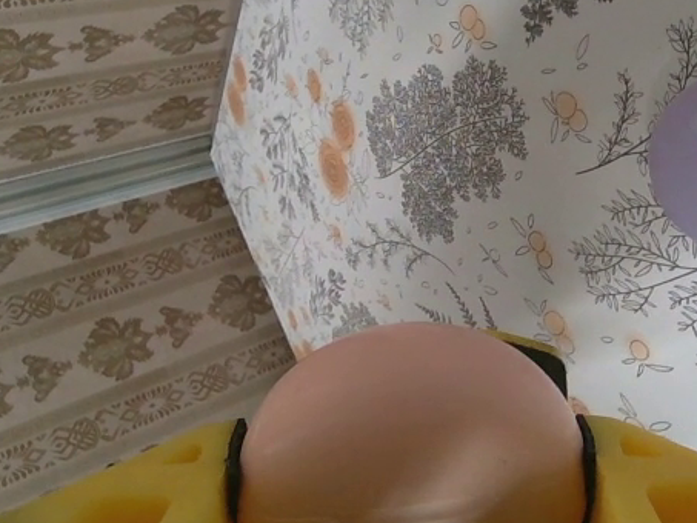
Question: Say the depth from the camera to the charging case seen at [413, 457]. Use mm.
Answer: roughly 77 mm

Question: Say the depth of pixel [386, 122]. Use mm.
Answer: roughly 322 mm

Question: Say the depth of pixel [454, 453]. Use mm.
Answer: roughly 76 mm

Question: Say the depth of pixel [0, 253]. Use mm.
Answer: roughly 653 mm

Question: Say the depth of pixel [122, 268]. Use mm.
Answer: roughly 684 mm

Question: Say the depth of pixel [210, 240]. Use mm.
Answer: roughly 723 mm

